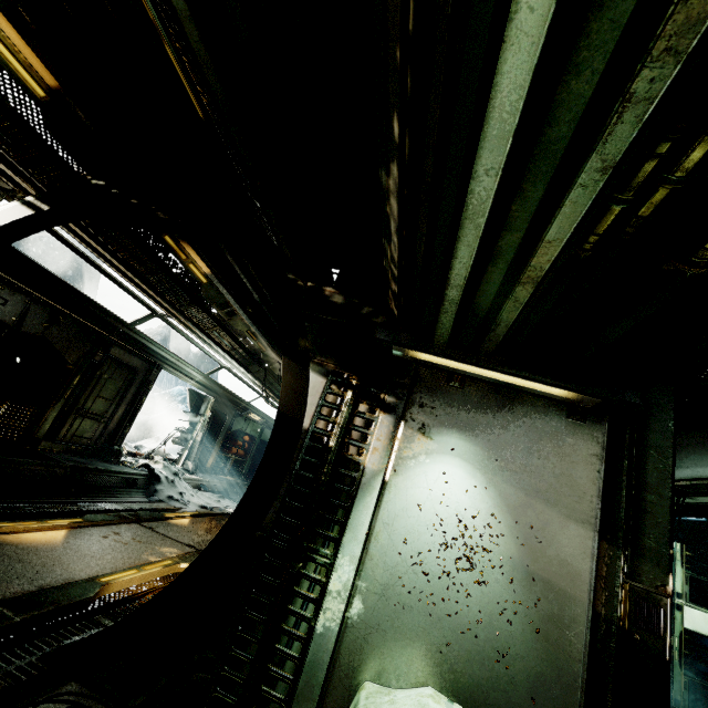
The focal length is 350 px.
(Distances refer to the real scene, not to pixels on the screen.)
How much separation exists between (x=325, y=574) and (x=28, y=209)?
570 cm

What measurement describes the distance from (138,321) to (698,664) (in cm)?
1816

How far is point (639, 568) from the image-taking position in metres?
2.50

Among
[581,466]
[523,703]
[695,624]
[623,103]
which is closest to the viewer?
[623,103]

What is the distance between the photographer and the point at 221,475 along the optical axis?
15305mm

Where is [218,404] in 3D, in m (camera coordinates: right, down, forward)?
(-5.21, 1.94, 13.62)

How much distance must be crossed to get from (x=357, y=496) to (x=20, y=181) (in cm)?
583

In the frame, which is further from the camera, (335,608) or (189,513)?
(189,513)

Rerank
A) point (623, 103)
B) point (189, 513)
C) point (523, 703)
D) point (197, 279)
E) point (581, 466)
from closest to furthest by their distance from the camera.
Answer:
point (623, 103), point (523, 703), point (581, 466), point (197, 279), point (189, 513)

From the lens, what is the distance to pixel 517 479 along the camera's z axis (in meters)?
2.80

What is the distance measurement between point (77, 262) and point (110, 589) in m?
78.6

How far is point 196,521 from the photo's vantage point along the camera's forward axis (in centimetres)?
823

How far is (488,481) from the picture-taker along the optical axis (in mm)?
2818

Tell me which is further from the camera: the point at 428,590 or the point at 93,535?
the point at 93,535

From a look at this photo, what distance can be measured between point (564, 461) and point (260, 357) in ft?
30.7

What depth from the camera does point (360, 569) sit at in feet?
8.81

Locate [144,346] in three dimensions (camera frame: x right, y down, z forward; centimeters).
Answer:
(-542, -19, 915)

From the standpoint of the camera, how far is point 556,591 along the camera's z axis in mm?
2504

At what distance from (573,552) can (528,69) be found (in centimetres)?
296

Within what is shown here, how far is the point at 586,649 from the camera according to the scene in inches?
93.1

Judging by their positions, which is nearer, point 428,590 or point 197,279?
point 428,590

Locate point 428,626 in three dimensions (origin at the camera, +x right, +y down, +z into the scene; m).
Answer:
(0.53, 1.93, 2.51)

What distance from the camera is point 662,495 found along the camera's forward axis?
2.66 m
